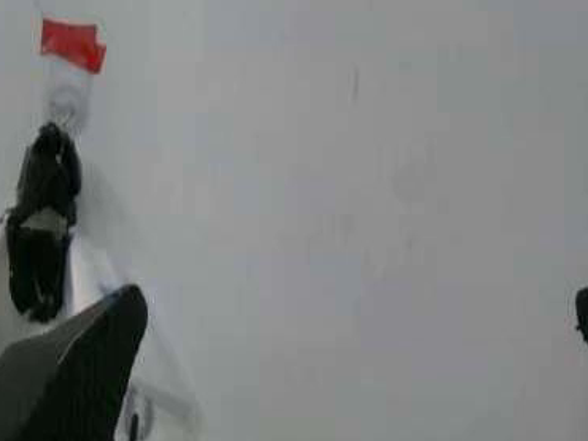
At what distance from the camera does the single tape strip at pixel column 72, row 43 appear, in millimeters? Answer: About 470 mm
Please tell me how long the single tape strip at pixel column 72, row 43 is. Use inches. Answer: About 2.4 in
